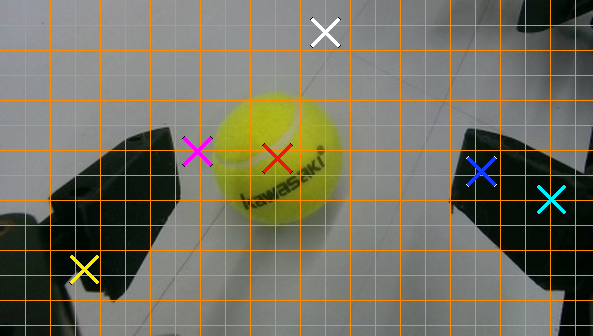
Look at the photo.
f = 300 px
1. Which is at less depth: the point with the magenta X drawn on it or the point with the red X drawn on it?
the point with the red X drawn on it
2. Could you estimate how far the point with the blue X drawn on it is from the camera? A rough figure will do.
8 cm
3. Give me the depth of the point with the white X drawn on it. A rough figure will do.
24 cm
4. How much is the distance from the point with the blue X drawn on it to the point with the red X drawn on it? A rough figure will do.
8 cm
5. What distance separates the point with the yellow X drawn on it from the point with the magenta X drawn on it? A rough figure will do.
13 cm
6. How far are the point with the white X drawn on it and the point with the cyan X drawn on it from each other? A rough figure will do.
22 cm
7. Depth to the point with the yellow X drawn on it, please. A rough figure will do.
6 cm
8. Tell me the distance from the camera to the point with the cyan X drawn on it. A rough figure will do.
6 cm
